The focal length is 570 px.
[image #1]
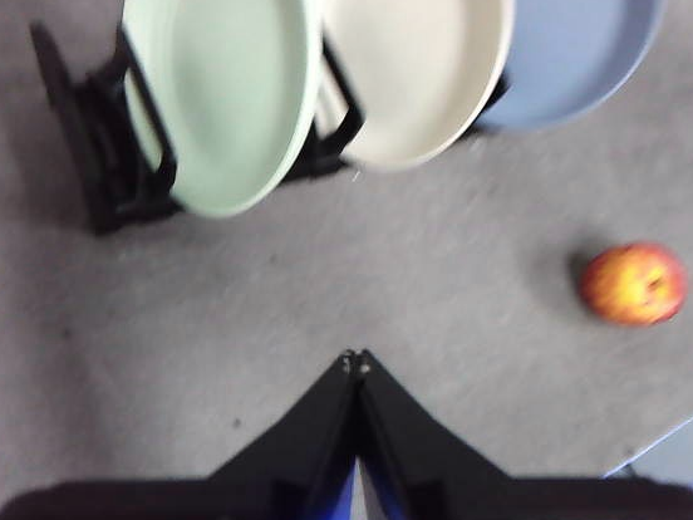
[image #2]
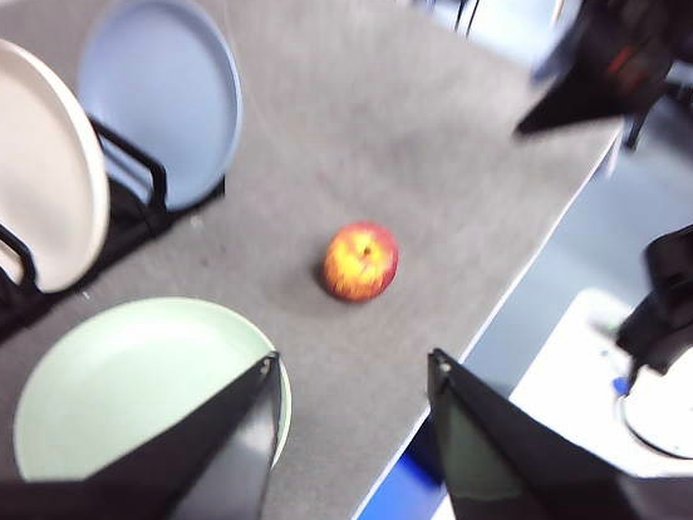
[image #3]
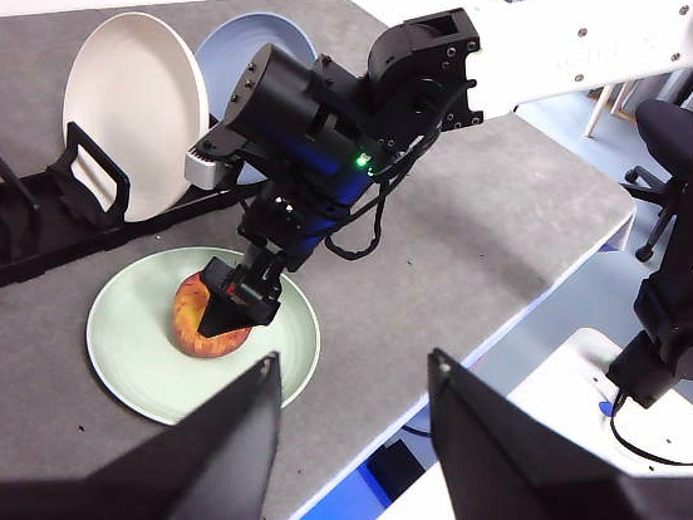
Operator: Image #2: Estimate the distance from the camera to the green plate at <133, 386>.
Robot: The depth is 47.2 cm.
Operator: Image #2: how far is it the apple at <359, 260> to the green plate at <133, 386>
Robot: I'd say 21.8 cm.
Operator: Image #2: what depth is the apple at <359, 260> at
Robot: The apple at <359, 260> sits about 51.9 cm away.
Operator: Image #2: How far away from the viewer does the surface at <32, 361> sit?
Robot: Maybe 47.7 cm.
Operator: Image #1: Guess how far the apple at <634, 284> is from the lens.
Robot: Roughly 45.1 cm.
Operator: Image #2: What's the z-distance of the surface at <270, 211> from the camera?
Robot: Its depth is about 62.5 cm.
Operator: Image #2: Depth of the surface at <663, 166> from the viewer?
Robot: 225.5 cm from the camera.
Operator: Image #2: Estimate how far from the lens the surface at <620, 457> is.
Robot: About 49.9 cm.
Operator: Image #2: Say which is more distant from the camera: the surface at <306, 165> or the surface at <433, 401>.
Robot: The farther one is the surface at <306, 165>.
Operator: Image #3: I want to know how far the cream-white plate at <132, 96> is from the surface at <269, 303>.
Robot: 30.1 cm
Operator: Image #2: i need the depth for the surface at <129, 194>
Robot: Close to 57.4 cm.
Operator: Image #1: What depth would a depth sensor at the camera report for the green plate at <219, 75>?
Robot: 37.8 cm.
